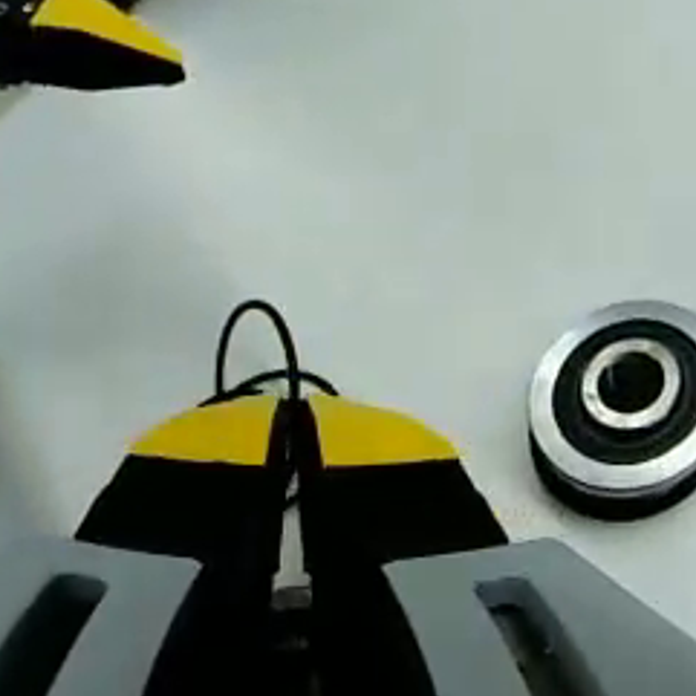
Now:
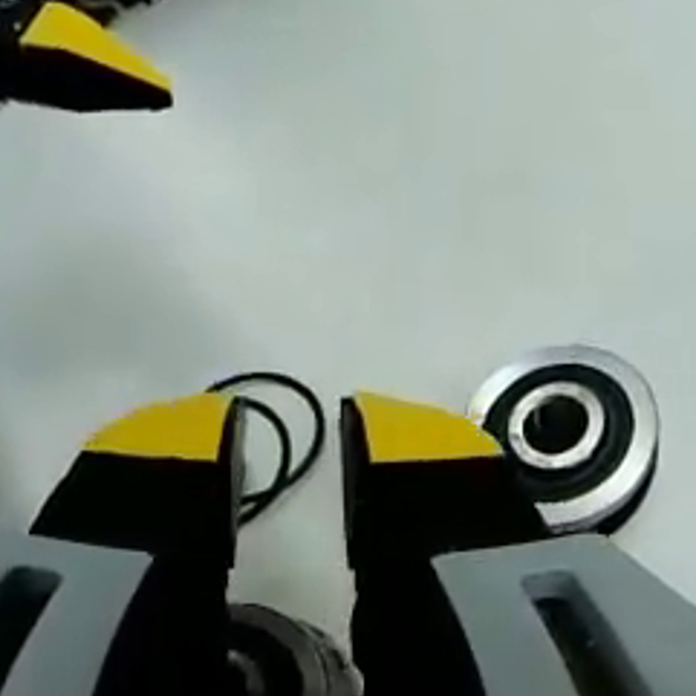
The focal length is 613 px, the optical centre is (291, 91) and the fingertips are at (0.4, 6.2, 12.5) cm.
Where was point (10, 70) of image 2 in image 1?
[22, 54]
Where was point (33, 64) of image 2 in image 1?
[45, 46]
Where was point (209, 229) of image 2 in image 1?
[238, 204]
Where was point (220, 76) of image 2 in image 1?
[242, 52]
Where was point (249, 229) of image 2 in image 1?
[279, 202]
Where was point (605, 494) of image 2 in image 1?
[681, 455]
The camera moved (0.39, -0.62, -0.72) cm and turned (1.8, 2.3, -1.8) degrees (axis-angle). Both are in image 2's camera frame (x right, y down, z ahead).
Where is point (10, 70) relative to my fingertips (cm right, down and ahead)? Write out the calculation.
In image 1: (22, 54)
Lens distortion: too large to triangulate
Depth ≈ 16.9 cm
Right of the camera ≈ -8.4 cm
Down from the camera ≈ -0.6 cm
From the fingertips = (right, down, depth) − fingertips = (-8.4, -0.6, 16.9) − (0.4, 6.2, 12.5) = (-8.8, -6.8, 4.4) cm
Between the fingers? no
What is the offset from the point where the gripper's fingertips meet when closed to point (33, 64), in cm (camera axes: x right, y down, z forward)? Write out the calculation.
In image 1: (45, 46)
Lens distortion: too large to triangulate
Depth ≈ 16.7 cm
Right of the camera ≈ -7.5 cm
Down from the camera ≈ -0.8 cm
From the fingertips = (right, down, depth) − fingertips = (-7.5, -0.8, 16.7) − (0.4, 6.2, 12.5) = (-7.9, -7.0, 4.2) cm
Between the fingers? no
